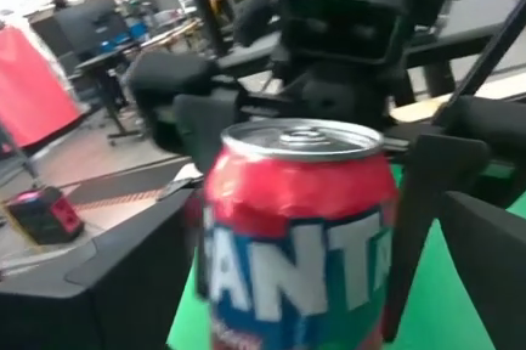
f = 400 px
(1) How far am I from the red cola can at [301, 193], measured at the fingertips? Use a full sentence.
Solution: From the fingertips, the distance to the red cola can at [301, 193] comes to 8 mm.
